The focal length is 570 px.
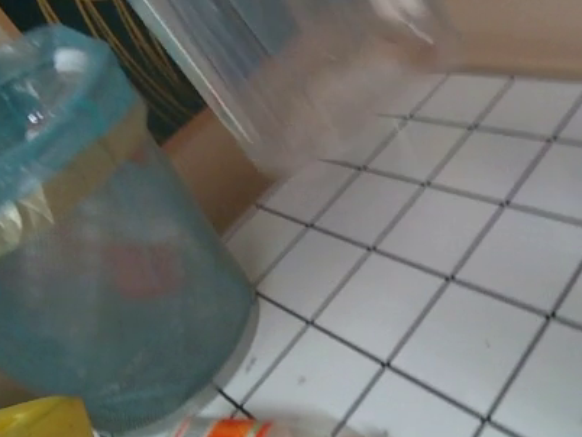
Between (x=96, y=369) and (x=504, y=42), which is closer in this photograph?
(x=96, y=369)

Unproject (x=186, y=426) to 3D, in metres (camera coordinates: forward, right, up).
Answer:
(0.455, -0.080, -0.161)

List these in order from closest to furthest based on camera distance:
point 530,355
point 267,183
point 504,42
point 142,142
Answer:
point 530,355, point 142,142, point 504,42, point 267,183

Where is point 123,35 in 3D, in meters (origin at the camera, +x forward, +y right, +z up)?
(0.673, -0.190, 0.210)

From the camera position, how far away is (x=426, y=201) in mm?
599

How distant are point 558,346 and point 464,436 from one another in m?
0.10

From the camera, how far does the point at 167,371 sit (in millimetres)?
507

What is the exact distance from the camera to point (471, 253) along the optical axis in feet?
1.71

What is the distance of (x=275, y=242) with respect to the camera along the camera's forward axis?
2.197ft

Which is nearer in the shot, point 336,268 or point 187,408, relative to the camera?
point 187,408

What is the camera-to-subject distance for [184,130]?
2.453 ft

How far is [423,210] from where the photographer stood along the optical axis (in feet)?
1.95

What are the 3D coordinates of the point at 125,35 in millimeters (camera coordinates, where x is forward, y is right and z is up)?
(673, -188, 210)

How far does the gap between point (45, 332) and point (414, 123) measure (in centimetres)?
47.7

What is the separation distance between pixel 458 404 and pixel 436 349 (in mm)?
54

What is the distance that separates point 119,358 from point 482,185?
1.248ft

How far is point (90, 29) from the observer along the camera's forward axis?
2.129ft

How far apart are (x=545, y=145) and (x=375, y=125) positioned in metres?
0.24

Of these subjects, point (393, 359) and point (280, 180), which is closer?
point (393, 359)

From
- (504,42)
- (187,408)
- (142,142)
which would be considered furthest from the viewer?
(504,42)

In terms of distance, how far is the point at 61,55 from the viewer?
0.48m

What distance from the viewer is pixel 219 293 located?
21.14 inches

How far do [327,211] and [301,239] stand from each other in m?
0.05
